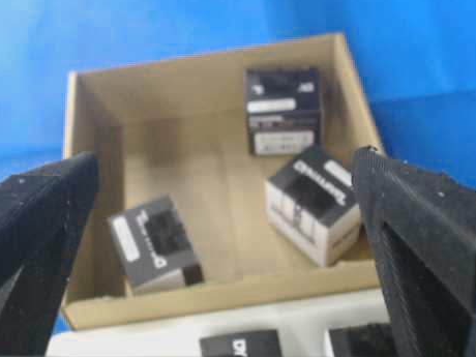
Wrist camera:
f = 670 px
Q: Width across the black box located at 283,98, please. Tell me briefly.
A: About 2.2 inches.
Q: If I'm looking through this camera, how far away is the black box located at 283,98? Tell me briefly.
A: Estimated at 20.2 inches.
